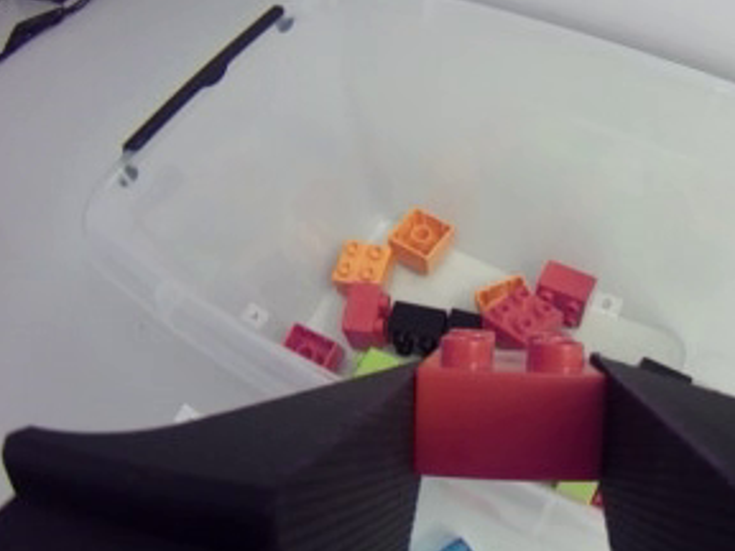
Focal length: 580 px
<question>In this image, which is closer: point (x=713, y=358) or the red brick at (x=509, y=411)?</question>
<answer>the red brick at (x=509, y=411)</answer>
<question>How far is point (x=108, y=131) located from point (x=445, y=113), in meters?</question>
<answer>about 0.396 m</answer>
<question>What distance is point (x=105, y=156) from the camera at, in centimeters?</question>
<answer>about 51.9 cm</answer>
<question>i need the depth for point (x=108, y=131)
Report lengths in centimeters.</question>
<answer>about 54.0 cm</answer>
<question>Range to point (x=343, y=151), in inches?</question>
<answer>about 13.7 in</answer>
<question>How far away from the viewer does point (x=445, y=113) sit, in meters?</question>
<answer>about 0.300 m</answer>
